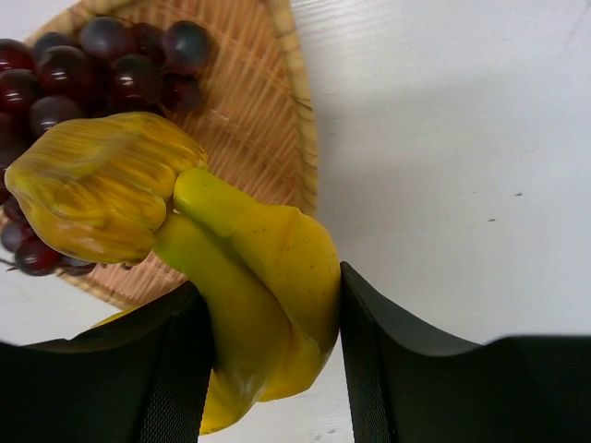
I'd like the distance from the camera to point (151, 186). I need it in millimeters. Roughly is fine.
109mm

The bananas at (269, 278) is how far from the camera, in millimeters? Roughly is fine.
109mm

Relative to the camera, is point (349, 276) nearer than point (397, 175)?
yes

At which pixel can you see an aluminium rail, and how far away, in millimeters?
not in this picture

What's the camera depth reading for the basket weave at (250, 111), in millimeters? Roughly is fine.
182mm

